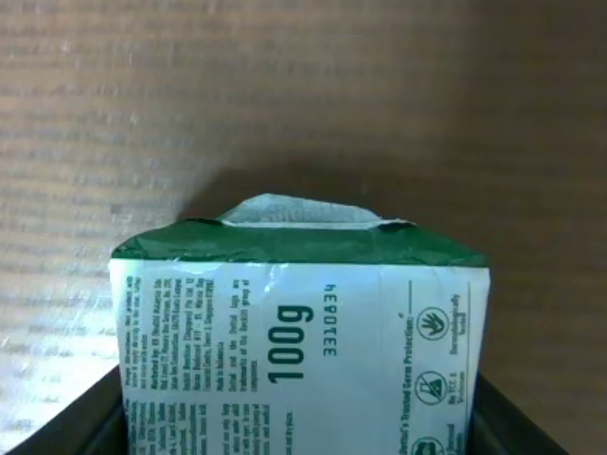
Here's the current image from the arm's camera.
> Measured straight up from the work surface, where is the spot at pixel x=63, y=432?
3.8cm
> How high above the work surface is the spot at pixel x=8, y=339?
0.0cm
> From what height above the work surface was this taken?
9.8cm
